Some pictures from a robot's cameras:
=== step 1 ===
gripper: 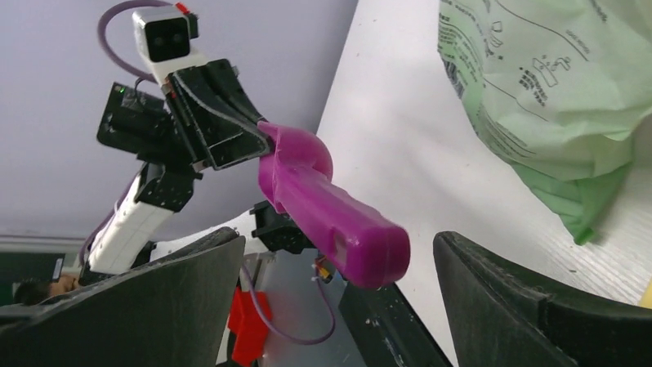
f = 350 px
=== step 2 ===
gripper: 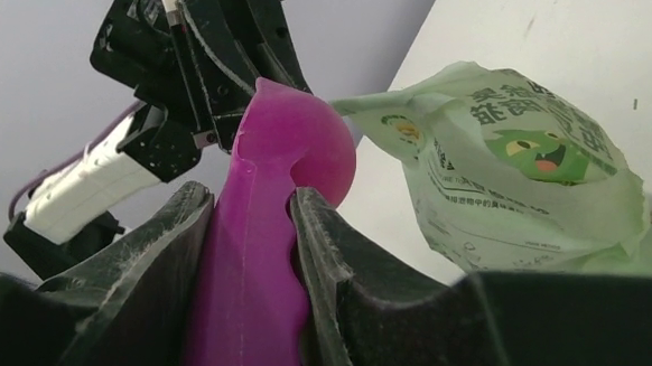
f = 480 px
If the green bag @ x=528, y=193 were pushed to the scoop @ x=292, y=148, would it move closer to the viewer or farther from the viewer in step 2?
Closer.

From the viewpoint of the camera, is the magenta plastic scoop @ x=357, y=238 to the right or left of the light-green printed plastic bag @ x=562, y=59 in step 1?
Left.

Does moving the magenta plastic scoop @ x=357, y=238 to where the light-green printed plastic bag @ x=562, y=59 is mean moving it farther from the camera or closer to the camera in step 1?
Farther.

